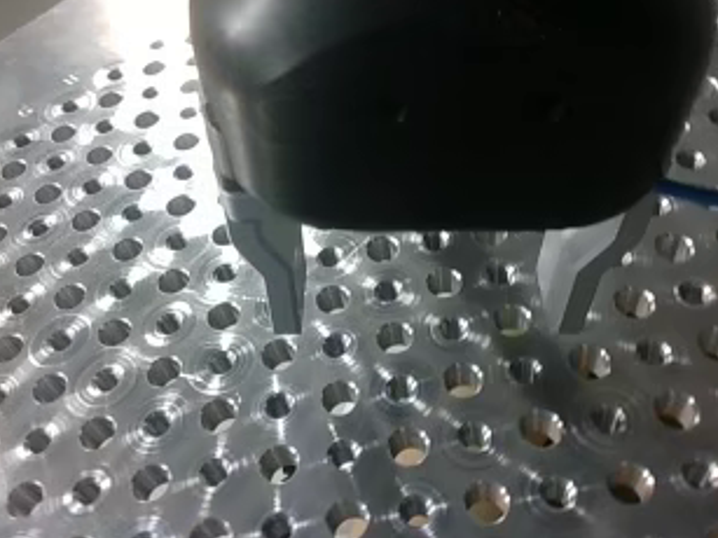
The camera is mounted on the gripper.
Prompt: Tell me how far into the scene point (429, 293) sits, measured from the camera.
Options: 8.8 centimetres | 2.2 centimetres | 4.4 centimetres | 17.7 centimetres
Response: 17.7 centimetres

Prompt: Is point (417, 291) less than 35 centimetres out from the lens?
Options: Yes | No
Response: Yes

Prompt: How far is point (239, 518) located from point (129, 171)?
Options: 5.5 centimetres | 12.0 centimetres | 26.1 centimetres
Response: 12.0 centimetres

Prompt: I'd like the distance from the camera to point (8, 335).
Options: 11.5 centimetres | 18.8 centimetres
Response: 18.8 centimetres

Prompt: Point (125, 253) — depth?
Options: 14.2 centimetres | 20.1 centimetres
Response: 20.1 centimetres

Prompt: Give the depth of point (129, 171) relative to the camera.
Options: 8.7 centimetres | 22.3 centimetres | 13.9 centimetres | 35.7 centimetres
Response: 22.3 centimetres

